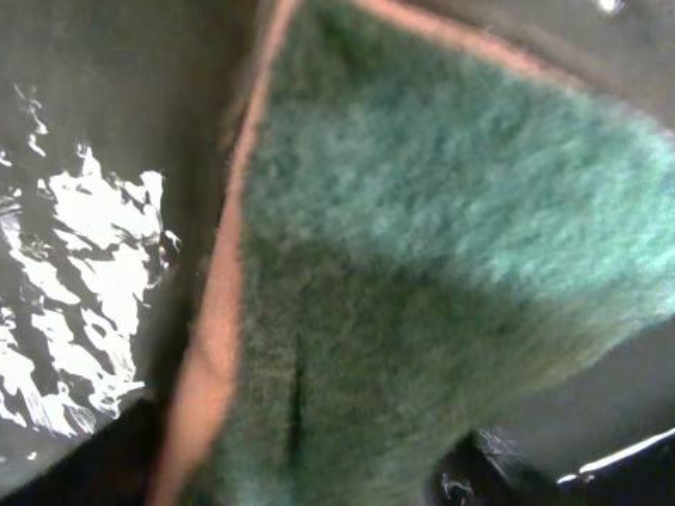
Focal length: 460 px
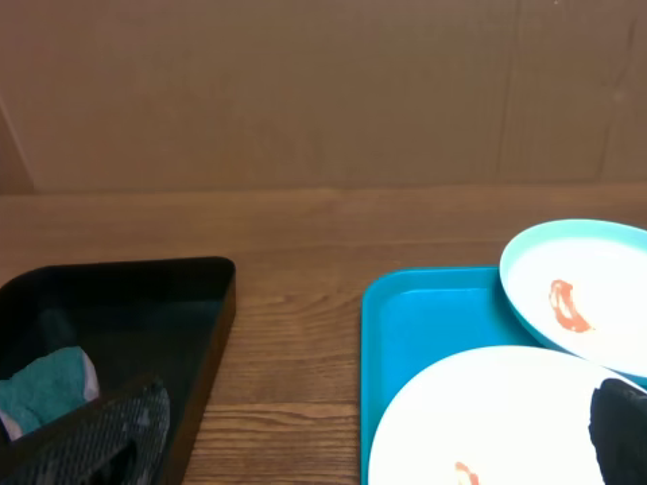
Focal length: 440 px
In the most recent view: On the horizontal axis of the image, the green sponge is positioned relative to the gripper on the left.
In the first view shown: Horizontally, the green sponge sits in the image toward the right.
